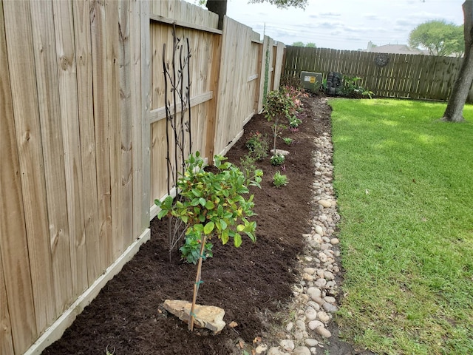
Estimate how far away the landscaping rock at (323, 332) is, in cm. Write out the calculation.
Endpoints: (317, 327), (329, 337)
Real size ≈ 10.9 cm
Apparent size = √((329 − 317)² + (337 − 327)²) = 16 px
Focal length ≈ 360 px
Depth = focal length × real size / apparent size = 360 × 10.9 / 16 = 245.2 cm
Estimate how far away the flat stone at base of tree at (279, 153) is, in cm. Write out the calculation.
Endpoints: (270, 151), (289, 153)
Real size ≈ 32.4 cm
Apparent size = √((289 − 270)² + (153 − 151)²) = 19 px
Depth = focal length × real size / apparent size = 360 × 32.4 / 19 = 613.9 cm
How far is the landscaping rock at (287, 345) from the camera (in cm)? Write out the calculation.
Endpoints: (280, 344), (294, 344)
Real size ≈ 9.1 cm
Apparent size = 294 − 280 = 14 px
Depth = focal length × real size / apparent size = 360 × 9.1 / 14 = 234.0 cm
